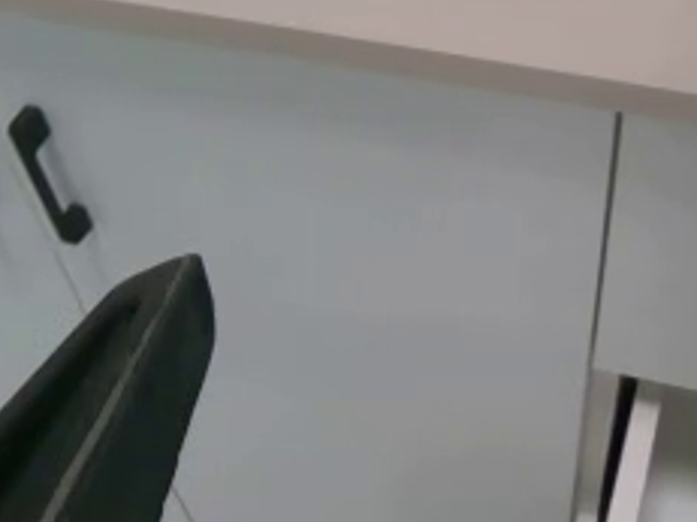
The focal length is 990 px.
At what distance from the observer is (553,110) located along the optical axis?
435 millimetres

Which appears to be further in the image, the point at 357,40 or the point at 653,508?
the point at 653,508

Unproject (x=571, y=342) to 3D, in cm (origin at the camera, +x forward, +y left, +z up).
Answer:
(55.8, -13.0, -4.7)

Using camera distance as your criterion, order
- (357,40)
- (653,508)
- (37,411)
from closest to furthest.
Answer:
(37,411)
(357,40)
(653,508)

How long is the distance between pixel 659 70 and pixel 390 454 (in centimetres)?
40.4

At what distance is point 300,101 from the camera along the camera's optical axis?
491 mm

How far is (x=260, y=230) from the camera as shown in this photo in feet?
1.913

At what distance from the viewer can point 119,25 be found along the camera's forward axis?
48.2cm

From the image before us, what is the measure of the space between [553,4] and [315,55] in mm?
108

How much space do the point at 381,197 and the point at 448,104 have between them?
8.3 centimetres

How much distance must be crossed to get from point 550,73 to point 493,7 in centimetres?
5.0

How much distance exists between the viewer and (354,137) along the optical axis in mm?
498

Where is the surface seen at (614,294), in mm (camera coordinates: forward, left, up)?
(515, -143, -17)

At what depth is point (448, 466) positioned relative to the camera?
709 mm

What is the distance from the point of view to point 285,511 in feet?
2.814

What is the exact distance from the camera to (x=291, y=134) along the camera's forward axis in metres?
0.513

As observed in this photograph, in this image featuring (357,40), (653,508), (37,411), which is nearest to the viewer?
(37,411)

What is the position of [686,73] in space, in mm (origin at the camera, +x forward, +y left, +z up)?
(398, -140, 78)

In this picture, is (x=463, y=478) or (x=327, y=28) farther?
(x=463, y=478)

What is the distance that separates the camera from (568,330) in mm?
550

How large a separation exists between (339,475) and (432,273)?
0.911 feet

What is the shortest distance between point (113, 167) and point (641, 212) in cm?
29.8

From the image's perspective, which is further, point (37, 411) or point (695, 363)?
point (695, 363)
